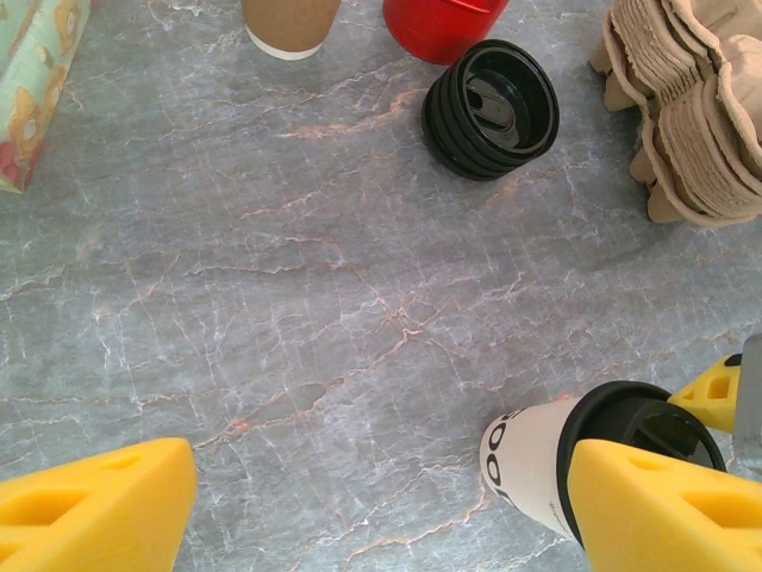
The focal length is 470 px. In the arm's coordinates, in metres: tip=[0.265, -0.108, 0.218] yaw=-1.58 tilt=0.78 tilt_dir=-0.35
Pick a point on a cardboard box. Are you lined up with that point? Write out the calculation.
Cardboard box: pixel (41, 30)
Going straight down, the gripper lands at: (278, 433)
Error right in the picture ≈ -0.147 m
Error up in the picture ≈ 0.219 m
Picture right, in the arm's axes = (cos(yaw), sin(yaw)) = (cos(-1.58), sin(-1.58)) = (-0.009, -1.000)
Picture up, in the arm's axes = (-sin(yaw), cos(yaw)) = (1.000, -0.009)
Move = error right · picture right + error up · picture up = -0.147 · (-0.009, -1.000) + 0.219 · (1.000, -0.009) = (0.220, 0.145) m
Target = tip + move = (0.265, -0.108) + (0.220, 0.145) = (0.485, 0.037) m
Distance to move = √(0.220² + 0.145²) = 0.263 m
Lined up (within 0.02 m)? 0.263 ≥ 0.02, so no
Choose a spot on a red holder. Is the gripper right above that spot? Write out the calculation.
Red holder: pixel (437, 30)
Going straight down, the gripper lands at: (278, 433)
Error right in the picture ≈ 0.102 m
Error up in the picture ≈ 0.296 m
Picture right, in the arm's axes = (cos(yaw), sin(yaw)) = (cos(-1.58), sin(-1.58)) = (-0.009, -1.000)
Picture up, in the arm's axes = (-sin(yaw), cos(yaw)) = (1.000, -0.009)
Move = error right · picture right + error up · picture up = 0.102 · (-0.009, -1.000) + 0.296 · (1.000, -0.009) = (0.295, -0.105) m
Target = tip + move = (0.265, -0.108) + (0.295, -0.105) = (0.560, -0.213) m
Distance to move = √(0.295² + (-0.105)²) = 0.313 m
Lined up (within 0.02 m)? 0.313 ≥ 0.02, so no
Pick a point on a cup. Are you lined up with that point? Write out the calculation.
Cup: pixel (289, 29)
Going straight down, the gripper lands at: (278, 433)
Error right in the picture ≈ -0.009 m, after correcting for the viewing angle (in raw pixels, the point is right of the landing spot)
Error up in the picture ≈ 0.267 m
Picture right, in the arm's axes = (cos(yaw), sin(yaw)) = (cos(-1.58), sin(-1.58)) = (-0.009, -1.000)
Picture up, in the arm's axes = (-sin(yaw), cos(yaw)) = (1.000, -0.009)
Move = error right · picture right + error up · picture up = -0.009 · (-0.009, -1.000) + 0.267 · (1.000, -0.009) = (0.267, 0.007) m
Target = tip + move = (0.265, -0.108) + (0.267, 0.007) = (0.532, -0.101) m
Distance to move = √(0.267² + 0.007²) = 0.267 m
Lined up (within 0.02 m)? 0.267 ≥ 0.02, so no
